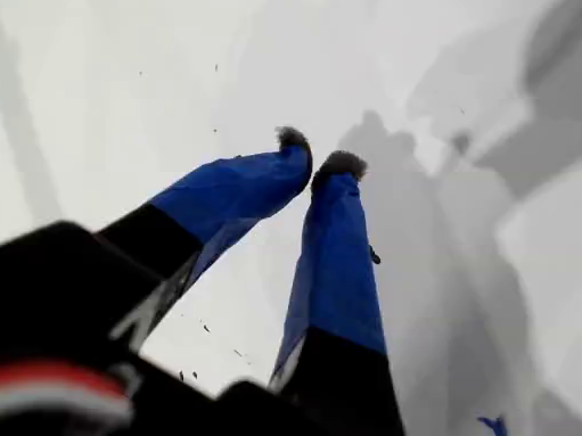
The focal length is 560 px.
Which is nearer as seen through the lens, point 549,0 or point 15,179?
point 549,0

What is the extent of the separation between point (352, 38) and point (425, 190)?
56mm

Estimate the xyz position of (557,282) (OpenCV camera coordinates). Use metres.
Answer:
(0.076, 0.018, 0.156)

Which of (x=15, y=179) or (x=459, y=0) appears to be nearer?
(x=459, y=0)

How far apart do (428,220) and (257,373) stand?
0.310 feet

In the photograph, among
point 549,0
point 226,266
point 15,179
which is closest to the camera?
point 549,0

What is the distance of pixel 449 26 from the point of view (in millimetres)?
165

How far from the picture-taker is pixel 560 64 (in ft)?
0.488

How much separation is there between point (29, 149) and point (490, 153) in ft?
0.904

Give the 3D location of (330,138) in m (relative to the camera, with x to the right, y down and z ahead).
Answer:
(0.014, -0.028, 0.192)

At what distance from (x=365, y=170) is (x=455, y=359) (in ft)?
0.221

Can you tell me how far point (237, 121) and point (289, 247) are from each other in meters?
0.053

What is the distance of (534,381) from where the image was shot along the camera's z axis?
0.535 ft

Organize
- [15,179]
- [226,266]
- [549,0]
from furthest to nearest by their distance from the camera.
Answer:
[15,179]
[226,266]
[549,0]

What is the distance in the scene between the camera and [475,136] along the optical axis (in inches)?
6.47

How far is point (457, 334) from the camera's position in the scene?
175mm

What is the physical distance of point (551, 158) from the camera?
15.3 centimetres

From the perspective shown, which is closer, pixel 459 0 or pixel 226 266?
pixel 459 0

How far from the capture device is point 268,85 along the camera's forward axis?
20.5 centimetres

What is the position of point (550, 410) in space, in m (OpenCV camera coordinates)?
(0.075, 0.056, 0.161)

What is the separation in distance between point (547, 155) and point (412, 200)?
0.042 m

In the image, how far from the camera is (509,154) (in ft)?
0.523

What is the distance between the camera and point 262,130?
20.8 centimetres
